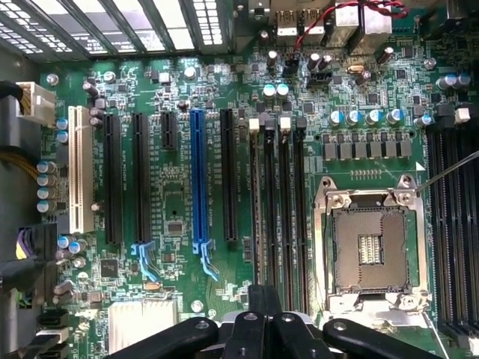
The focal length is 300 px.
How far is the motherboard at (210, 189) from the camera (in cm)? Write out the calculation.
Actual size: about 26.1 cm
Endpoints: (41, 190), (415, 188)
Apparent size = sqrt((415 - 41)^2 + (190 - 188)^2) = 374 px
Distance = focal length * actual size / apparent size = 300 * 26.1 / 374 = 20.9 cm
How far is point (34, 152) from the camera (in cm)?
20.8
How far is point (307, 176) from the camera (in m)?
0.21
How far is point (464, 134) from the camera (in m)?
0.20
